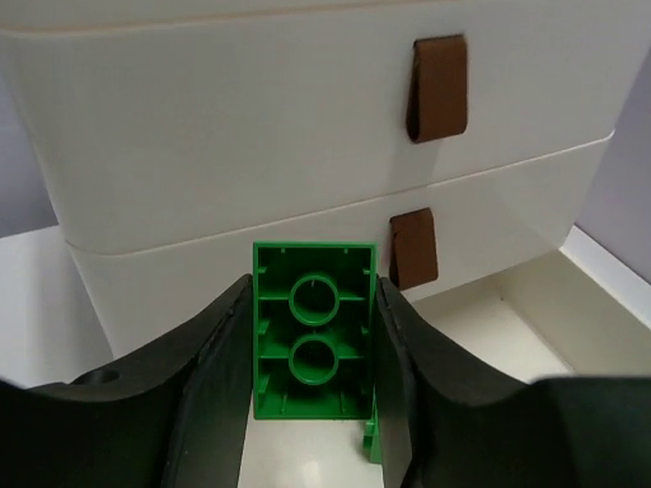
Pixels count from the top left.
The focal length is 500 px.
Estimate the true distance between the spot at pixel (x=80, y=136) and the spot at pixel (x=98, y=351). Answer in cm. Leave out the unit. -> 21.7
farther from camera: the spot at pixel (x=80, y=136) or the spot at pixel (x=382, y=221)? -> spot at pixel (x=382, y=221)
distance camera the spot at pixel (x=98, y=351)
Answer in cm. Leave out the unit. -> 32.2
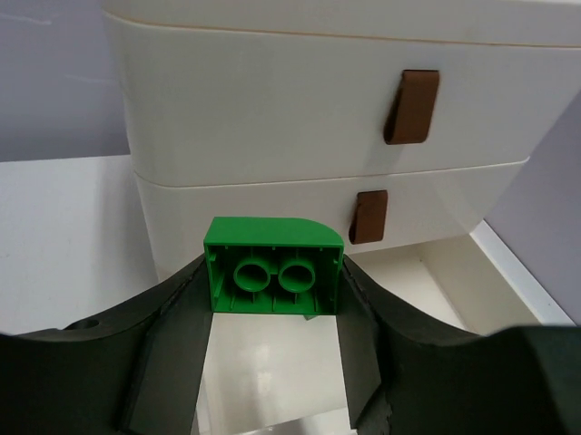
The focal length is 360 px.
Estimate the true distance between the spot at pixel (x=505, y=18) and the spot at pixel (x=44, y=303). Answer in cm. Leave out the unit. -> 35.4
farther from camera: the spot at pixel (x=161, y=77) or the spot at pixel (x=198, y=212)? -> spot at pixel (x=198, y=212)
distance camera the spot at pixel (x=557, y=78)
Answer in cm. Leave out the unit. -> 19.7
